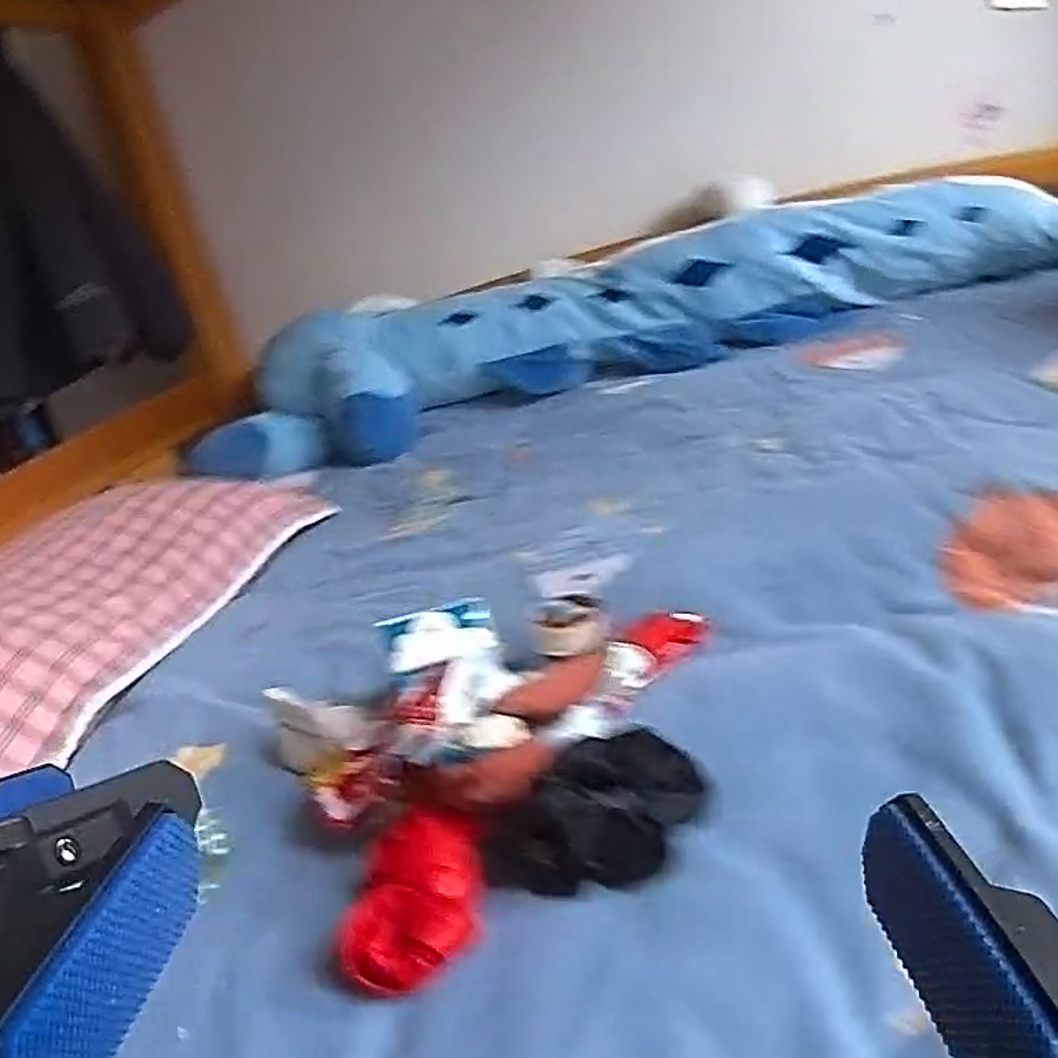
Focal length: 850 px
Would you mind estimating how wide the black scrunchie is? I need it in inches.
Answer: Maybe 3.3 in.
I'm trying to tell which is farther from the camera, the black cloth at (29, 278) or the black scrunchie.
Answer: That's the black cloth.
